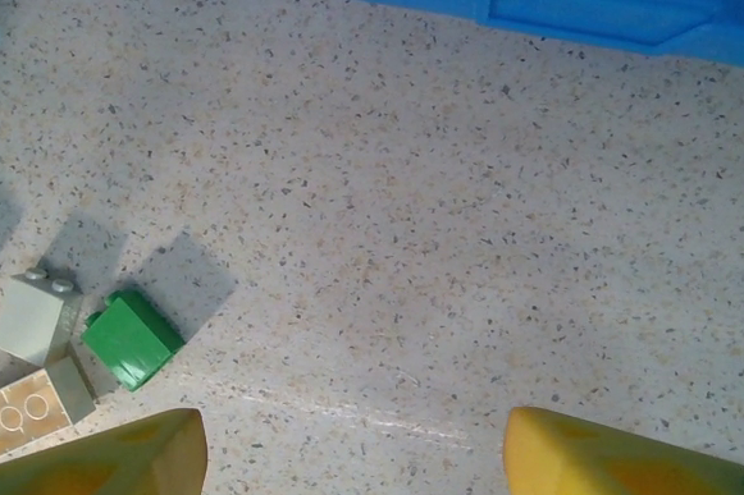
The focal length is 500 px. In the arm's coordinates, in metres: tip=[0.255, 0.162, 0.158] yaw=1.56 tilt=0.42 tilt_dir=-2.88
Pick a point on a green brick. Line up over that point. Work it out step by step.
Green brick: at (129, 339)
Spot straight below the gripper: (389, 301)
Gap right in the picture ~ -0.125 m
Gap up in the picture ~ -0.017 m
Picture right, in the arm's axes = (cos(yaw), sin(yaw)) = (cos(1.56), sin(1.56)) = (0.011, 1.000)
Picture up, in the arm's axes = (-sin(yaw), cos(yaw)) = (-1.000, 0.011)
Move = gap right * picture right + gap up * picture up = -0.125 * (0.011, 1.000) + (-0.017) * (-1.000, 0.011) = (0.016, -0.125) m
New position = tip + move = (0.255, 0.162) + (0.016, -0.125) = (0.271, 0.037) m
Distance to move = sqrt(0.016**2 + (-0.125)**2) = 0.126 m
Lined up before moving (within 0.02 m)? 0.126 >= 0.02, so no
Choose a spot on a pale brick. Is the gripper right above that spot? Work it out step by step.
Pale brick: at (35, 317)
Spot straight below the gripper: (389, 301)
Gap right in the picture ~ -0.176 m
Gap up in the picture ~ -0.007 m
Picture right, in the arm's axes = (cos(yaw), sin(yaw)) = (cos(1.56), sin(1.56)) = (0.011, 1.000)
Picture up, in the arm's axes = (-sin(yaw), cos(yaw)) = (-1.000, 0.011)
Move = gap right * picture right + gap up * picture up = -0.176 * (0.011, 1.000) + (-0.007) * (-1.000, 0.011) = (0.005, -0.176) m
New position = tip + move = (0.255, 0.162) + (0.005, -0.176) = (0.260, -0.014) m
Distance to move = sqrt(0.005**2 + (-0.176)**2) = 0.176 m
Lined up (within 0.02 m)? 0.176 >= 0.02, so no
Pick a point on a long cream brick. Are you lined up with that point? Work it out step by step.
Long cream brick: at (12, 412)
Spot straight below the gripper: (389, 301)
Gap right in the picture ~ -0.187 m
Gap up in the picture ~ -0.054 m
Picture right, in the arm's axes = (cos(yaw), sin(yaw)) = (cos(1.56), sin(1.56)) = (0.011, 1.000)
Picture up, in the arm's axes = (-sin(yaw), cos(yaw)) = (-1.000, 0.011)
Move = gap right * picture right + gap up * picture up = -0.187 * (0.011, 1.000) + (-0.054) * (-1.000, 0.011) = (0.052, -0.188) m
New position = tip + move = (0.255, 0.162) + (0.052, -0.188) = (0.307, -0.026) m
Distance to move = sqrt(0.052**2 + (-0.188)**2) = 0.195 m
Lined up (within 0.02 m)? 0.195 >= 0.02, so no
